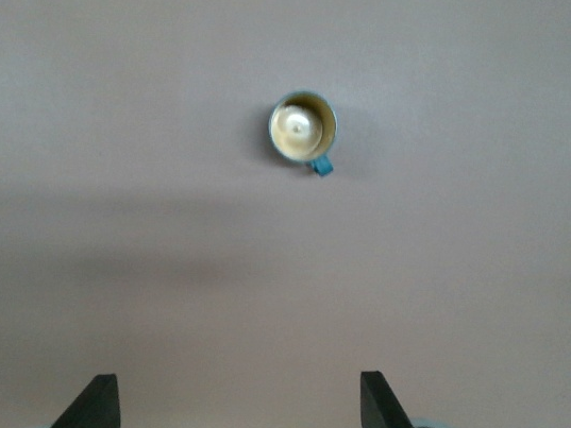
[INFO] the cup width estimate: 8.7cm
